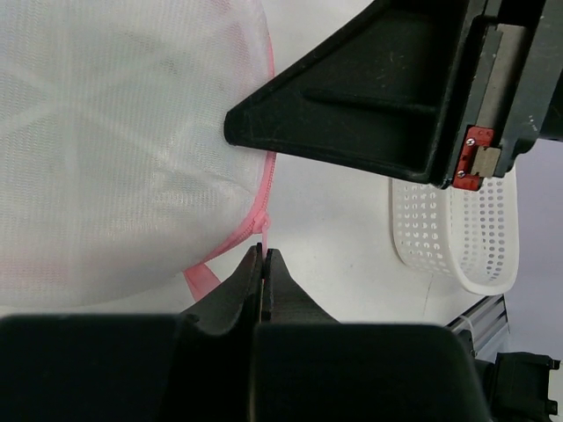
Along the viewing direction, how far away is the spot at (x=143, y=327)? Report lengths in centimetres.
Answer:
Roughly 3.3 centimetres from the viewpoint.
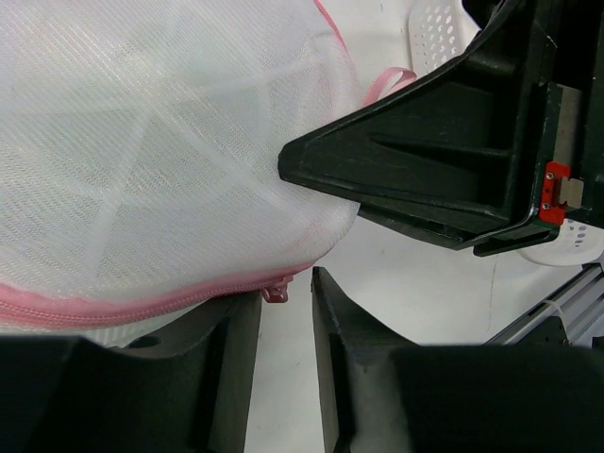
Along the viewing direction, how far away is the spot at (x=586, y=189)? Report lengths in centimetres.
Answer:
Roughly 11.2 centimetres from the viewpoint.
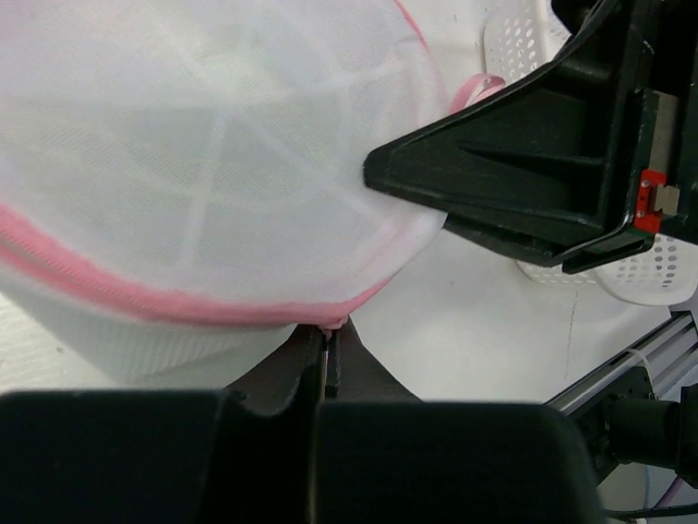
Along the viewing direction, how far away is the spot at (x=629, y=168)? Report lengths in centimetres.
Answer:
Roughly 13.2 centimetres from the viewpoint.
